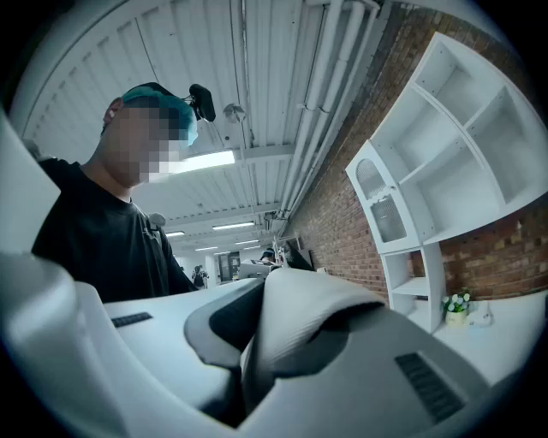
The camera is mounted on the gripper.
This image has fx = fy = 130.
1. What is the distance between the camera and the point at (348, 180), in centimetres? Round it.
approx. 129 centimetres
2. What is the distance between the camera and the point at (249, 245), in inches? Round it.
approx. 145 inches
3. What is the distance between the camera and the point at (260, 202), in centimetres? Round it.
approx. 340 centimetres
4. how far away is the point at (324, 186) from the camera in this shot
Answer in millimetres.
approx. 1813 millimetres
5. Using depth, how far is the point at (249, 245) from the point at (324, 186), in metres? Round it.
approx. 2.69 metres
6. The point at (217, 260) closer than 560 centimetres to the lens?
yes
